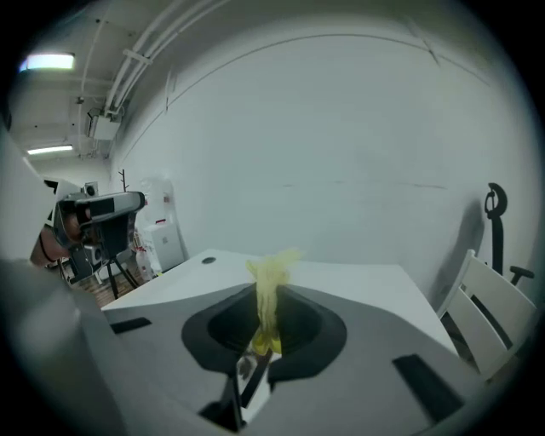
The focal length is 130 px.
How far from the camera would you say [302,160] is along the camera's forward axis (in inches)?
25.14

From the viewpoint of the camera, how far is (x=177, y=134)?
90.9cm

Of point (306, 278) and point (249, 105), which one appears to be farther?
point (249, 105)

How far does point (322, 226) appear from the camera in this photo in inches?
26.46

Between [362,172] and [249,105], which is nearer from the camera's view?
[362,172]

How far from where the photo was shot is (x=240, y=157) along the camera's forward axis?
0.753 metres

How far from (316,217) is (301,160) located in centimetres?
31.8

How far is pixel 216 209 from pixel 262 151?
0.518 m

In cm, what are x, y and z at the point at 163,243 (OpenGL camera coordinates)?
(-100.8, -23.4, -98.1)

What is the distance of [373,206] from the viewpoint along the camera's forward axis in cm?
55.9

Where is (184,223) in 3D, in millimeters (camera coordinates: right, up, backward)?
(-819, -51, -1080)

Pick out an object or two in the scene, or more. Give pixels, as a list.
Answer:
- yellow cloth [270,290]

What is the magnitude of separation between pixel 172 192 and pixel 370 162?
5.140ft

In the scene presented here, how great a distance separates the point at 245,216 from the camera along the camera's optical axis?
827 mm

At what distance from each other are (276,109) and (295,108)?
11.0 cm

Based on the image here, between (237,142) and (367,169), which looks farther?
(237,142)

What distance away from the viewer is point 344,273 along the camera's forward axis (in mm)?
379

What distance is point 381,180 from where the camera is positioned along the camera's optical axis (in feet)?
1.705
